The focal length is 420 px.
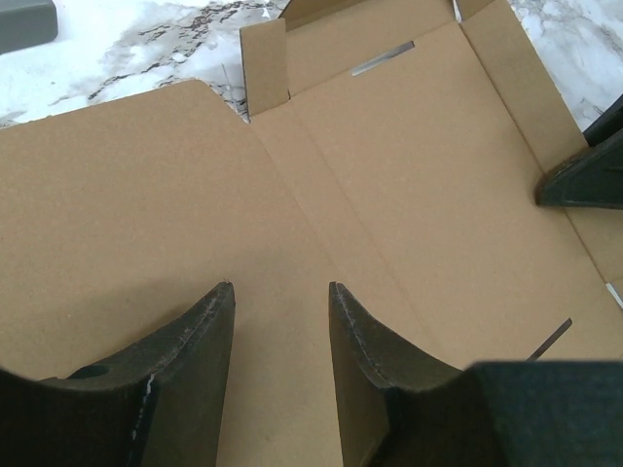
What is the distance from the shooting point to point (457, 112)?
257mm

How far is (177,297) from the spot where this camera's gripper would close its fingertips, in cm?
4.5

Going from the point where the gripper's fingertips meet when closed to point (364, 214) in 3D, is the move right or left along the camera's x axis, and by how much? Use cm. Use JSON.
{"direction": "right", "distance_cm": 3.8}

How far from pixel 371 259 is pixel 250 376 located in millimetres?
84

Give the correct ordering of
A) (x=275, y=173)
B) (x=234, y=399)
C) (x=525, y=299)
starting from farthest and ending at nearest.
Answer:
(x=525, y=299) → (x=275, y=173) → (x=234, y=399)

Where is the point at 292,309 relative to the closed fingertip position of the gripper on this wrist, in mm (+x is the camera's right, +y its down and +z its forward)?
(3, 13, 38)

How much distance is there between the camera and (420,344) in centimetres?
21.6

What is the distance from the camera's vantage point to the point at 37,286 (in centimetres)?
14.3

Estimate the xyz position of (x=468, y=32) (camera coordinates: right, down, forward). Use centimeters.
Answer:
(9.9, -12.7, 26.8)

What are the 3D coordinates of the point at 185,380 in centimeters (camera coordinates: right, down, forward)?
(-2.4, 2.8, 8.0)

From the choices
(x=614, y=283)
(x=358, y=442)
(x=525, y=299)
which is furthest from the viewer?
(x=614, y=283)

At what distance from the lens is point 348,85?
23.1cm

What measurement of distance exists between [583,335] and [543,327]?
3.5cm

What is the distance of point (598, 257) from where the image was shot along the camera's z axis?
27.8 centimetres

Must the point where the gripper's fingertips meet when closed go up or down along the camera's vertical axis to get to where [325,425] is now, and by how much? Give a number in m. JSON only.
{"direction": "down", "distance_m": 0.062}

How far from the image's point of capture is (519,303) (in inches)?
9.79

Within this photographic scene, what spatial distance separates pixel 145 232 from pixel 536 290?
0.224m

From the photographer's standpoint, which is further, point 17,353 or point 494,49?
point 494,49

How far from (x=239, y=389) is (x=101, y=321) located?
0.193 ft

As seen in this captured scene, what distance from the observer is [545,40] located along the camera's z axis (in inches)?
14.17

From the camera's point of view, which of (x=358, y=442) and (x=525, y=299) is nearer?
(x=358, y=442)

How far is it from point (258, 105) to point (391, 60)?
92mm

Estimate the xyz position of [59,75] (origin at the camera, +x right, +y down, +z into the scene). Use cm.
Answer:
(-10.2, -6.4, 16.8)

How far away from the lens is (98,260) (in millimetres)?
154

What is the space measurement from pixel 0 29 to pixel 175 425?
0.520ft

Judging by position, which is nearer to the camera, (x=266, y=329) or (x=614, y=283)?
(x=266, y=329)

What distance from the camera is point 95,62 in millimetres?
176
